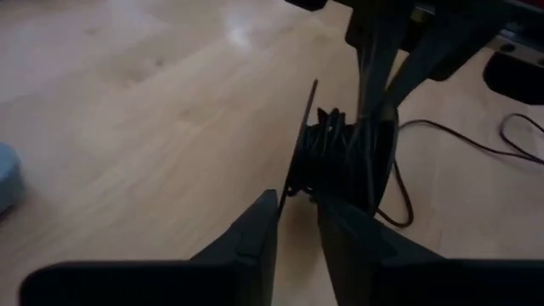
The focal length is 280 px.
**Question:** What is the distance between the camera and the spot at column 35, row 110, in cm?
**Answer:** around 16.9 cm

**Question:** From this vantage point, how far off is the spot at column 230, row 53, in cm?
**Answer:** around 25.4 cm

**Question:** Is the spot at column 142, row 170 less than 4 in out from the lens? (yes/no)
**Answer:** no

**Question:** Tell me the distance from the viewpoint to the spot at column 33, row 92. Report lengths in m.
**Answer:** around 0.178 m

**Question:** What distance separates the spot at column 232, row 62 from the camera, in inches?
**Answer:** around 9.6 in

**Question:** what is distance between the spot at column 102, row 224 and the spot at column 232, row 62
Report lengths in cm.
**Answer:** around 16.9 cm

